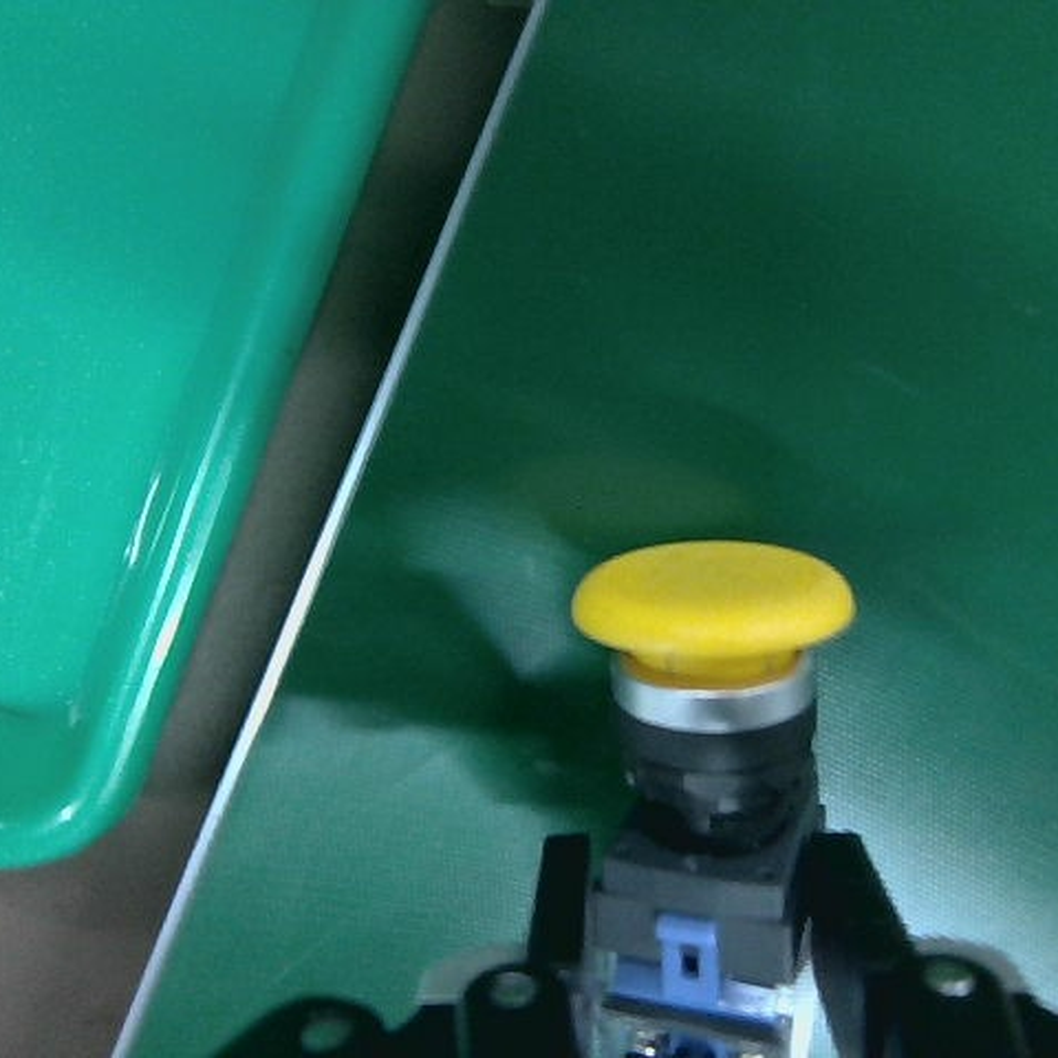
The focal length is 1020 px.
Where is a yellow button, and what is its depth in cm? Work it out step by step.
Location: (699, 611)
Endpoints: (574, 613), (854, 613)
Apparent span = 854 − 574 = 280 px
Physical span ≈ 3.8 cm
Distance from the camera = focal length × physical span / apparent span = 1020 × 3.8 / 280 = 13.8 cm
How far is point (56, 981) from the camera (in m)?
0.233
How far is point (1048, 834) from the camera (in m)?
0.175
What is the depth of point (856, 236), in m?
0.147
